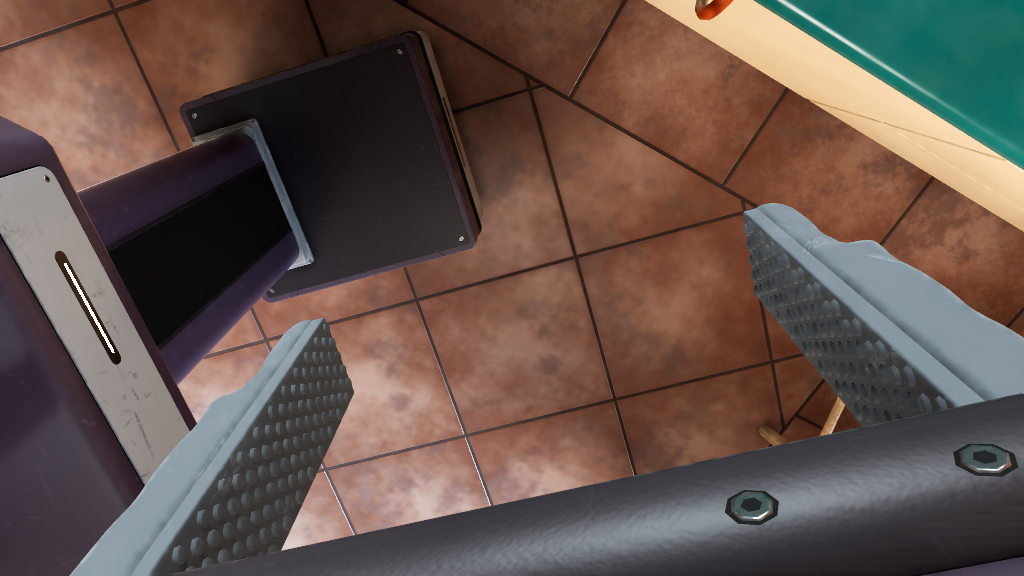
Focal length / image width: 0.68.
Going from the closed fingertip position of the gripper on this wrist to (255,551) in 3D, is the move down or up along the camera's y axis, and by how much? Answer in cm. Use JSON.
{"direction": "down", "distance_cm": 4.3}

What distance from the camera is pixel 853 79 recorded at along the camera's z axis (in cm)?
81.0

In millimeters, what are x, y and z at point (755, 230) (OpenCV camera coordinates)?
(58, -14, 166)

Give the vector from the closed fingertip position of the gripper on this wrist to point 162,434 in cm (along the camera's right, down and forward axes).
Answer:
(-20.5, 7.8, 21.2)

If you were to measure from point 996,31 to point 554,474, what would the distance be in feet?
4.663

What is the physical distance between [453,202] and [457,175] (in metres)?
0.051

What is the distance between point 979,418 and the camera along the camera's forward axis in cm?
6.8

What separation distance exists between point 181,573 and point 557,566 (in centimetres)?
4.5

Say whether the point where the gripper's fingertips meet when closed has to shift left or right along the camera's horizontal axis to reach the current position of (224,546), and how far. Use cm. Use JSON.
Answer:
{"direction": "left", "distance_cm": 5.6}

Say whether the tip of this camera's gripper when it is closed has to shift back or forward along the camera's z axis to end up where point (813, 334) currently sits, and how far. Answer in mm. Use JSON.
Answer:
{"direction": "back", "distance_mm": 48}

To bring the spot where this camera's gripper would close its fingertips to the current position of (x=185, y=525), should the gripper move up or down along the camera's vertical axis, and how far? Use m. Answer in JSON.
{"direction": "down", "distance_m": 0.033}

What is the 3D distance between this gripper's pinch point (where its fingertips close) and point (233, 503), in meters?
0.089

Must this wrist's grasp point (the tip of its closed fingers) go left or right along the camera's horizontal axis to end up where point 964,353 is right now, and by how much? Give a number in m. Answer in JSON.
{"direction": "right", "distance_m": 0.054}

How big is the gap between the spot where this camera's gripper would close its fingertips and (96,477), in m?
0.292

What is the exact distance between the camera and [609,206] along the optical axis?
4.982ft

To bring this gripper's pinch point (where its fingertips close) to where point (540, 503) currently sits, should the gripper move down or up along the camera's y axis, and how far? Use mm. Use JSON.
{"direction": "down", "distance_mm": 18}

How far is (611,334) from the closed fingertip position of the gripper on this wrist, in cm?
146.4

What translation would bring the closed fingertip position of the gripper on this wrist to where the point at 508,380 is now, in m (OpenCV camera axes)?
(-0.015, 0.216, 1.493)

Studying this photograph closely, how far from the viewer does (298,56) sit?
1420 millimetres

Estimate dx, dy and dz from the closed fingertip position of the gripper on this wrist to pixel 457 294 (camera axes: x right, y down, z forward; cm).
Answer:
(-13.1, 1.0, 141.5)
